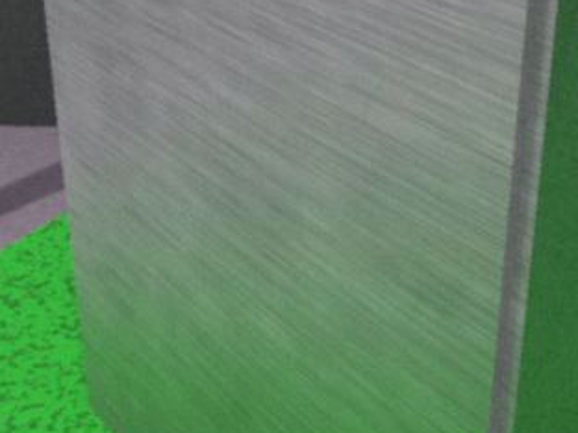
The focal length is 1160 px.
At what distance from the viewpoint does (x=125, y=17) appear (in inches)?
17.97

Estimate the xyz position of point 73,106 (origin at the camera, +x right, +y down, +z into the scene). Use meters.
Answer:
(-0.098, -0.050, 0.530)

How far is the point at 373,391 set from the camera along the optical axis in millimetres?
367

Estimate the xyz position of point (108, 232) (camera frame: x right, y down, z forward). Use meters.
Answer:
(-0.083, 0.007, 0.533)

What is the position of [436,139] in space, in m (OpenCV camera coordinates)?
(0.039, -0.020, 0.306)

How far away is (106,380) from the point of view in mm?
591

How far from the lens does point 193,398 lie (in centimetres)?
49.8

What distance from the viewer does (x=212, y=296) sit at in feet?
1.490

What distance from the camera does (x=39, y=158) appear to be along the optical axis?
2.610 metres

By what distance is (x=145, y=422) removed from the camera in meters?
0.558

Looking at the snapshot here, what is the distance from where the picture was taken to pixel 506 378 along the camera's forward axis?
0.312 m

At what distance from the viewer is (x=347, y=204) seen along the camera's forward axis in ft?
1.156
